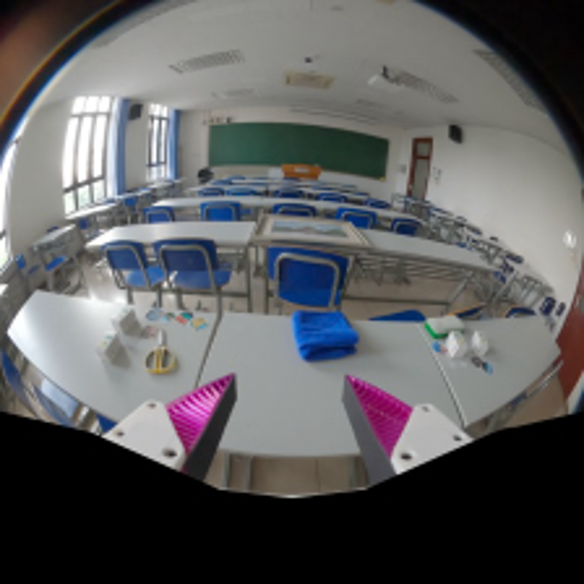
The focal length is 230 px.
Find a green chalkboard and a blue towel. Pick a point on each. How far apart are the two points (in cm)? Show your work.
Green chalkboard: at (230, 144), depth ≈ 565.5 cm
Blue towel: at (319, 335), depth ≈ 54.2 cm
Difference across the image ≈ 490.7 cm
Depth difference = 565.5 - 54.2 = 511.3 cm
Straight-line distance = √(difference across the image² + depth difference²) = √(490.7² + 511.3²) = 708.7 cm
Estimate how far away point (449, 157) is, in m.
3.731
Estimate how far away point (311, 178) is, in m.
5.465
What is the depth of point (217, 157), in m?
5.837
